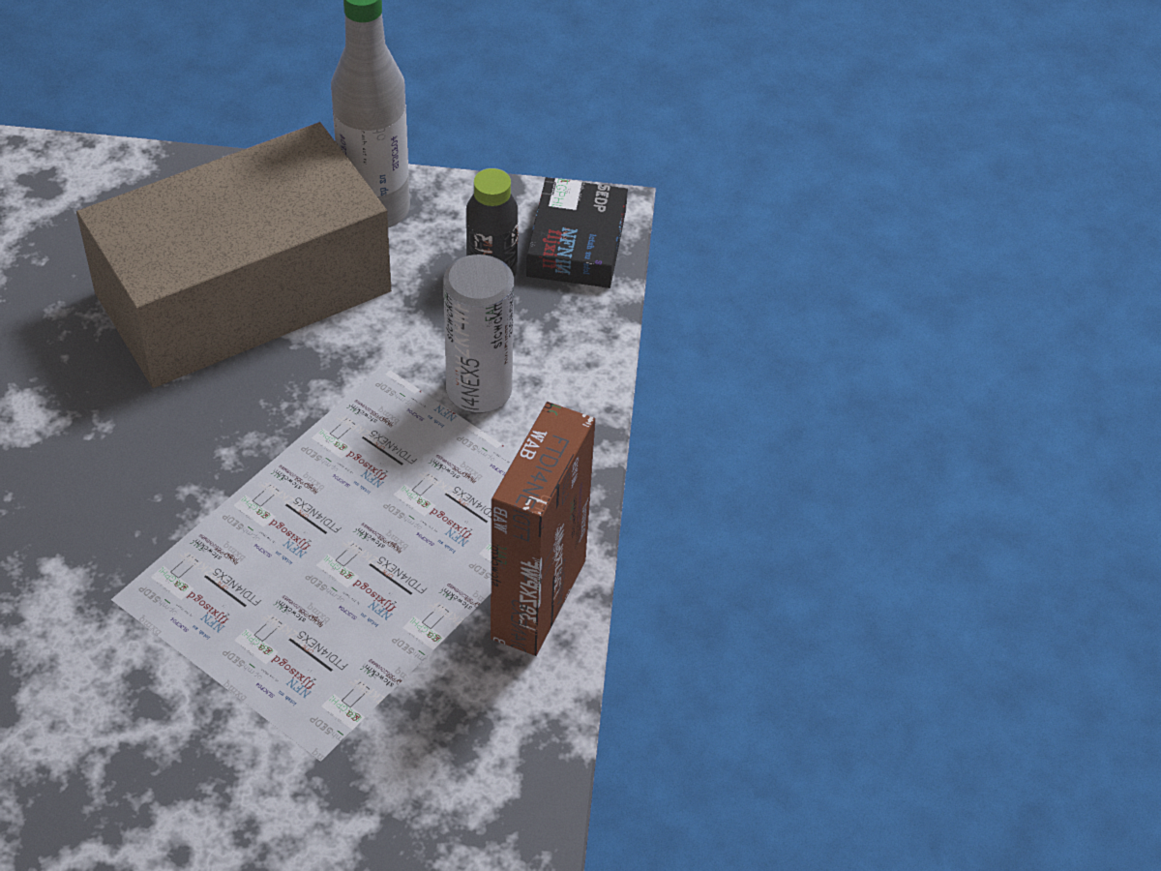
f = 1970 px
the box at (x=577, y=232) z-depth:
166 cm
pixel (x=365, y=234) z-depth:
158 cm
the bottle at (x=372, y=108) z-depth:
159 cm
